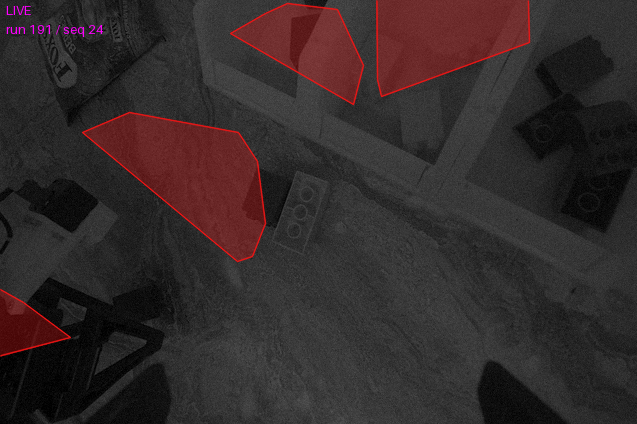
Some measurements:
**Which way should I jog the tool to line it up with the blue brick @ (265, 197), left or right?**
Left

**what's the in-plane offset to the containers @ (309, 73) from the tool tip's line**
Left 0.009 m and up 0.063 m

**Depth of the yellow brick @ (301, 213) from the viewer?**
Approx. 0.284 m

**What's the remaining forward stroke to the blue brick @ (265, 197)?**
Approx. 0.189 m

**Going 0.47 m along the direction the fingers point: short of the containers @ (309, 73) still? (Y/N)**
N

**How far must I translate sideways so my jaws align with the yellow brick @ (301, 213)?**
Left 0.018 m

